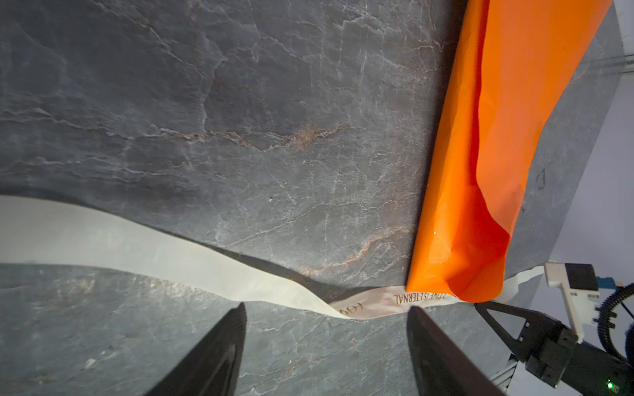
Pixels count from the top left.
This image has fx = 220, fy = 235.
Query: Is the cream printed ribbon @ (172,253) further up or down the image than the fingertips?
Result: Up
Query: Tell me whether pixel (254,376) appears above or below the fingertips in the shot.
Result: Below
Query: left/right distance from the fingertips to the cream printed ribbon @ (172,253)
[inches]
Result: 3.4 inches to the left
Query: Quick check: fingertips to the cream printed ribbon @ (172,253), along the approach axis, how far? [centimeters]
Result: About 4.2 centimeters
